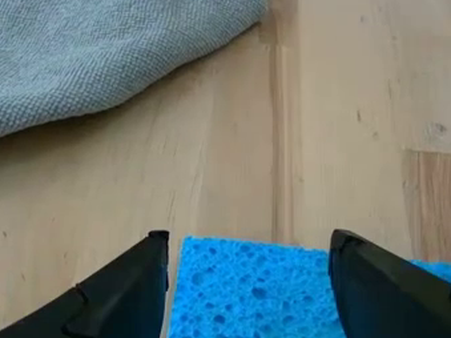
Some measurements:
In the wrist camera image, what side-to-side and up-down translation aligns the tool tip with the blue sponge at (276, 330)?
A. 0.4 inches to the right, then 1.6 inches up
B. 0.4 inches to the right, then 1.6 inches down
B. 0.4 inches to the right, then 1.6 inches down
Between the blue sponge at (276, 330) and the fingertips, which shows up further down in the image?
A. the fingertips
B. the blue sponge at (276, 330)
B. the blue sponge at (276, 330)
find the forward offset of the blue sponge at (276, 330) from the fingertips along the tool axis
0.7 inches
